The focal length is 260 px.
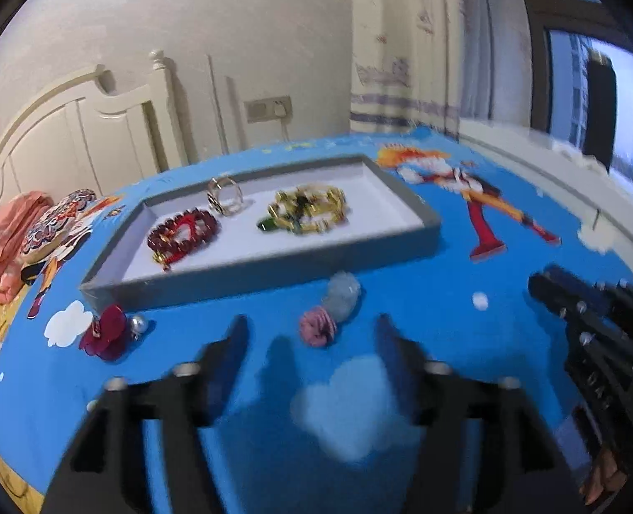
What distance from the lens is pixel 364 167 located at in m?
0.301

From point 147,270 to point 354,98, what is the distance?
0.748 meters

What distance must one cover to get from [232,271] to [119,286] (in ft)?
0.300

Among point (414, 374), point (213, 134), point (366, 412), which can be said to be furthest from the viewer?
point (213, 134)

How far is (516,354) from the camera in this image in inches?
4.39

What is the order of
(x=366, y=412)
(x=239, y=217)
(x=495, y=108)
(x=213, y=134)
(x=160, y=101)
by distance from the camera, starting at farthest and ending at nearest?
(x=213, y=134) → (x=160, y=101) → (x=495, y=108) → (x=239, y=217) → (x=366, y=412)

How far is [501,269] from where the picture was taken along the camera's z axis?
168mm

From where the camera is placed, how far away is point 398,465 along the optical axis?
0.081 meters

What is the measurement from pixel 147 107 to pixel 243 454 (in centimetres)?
106.3

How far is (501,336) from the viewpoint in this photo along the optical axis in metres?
0.124

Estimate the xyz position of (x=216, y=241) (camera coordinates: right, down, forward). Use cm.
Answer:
(-9.3, -1.4, 22.6)

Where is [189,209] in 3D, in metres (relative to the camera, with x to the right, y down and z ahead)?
(-0.158, -0.060, 0.288)

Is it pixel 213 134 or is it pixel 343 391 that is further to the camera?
pixel 213 134

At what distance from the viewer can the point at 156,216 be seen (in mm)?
282

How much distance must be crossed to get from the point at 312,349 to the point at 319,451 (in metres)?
0.058

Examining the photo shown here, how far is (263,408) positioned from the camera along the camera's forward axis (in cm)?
11.0

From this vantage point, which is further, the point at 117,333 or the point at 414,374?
the point at 117,333

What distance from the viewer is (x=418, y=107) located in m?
0.587

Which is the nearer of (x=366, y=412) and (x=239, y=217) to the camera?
(x=366, y=412)

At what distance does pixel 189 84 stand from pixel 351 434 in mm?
1072

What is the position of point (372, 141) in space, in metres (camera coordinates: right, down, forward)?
(0.115, -0.234, 0.477)

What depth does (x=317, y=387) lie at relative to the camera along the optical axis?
0.118 m

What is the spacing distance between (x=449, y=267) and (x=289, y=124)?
3.019 feet
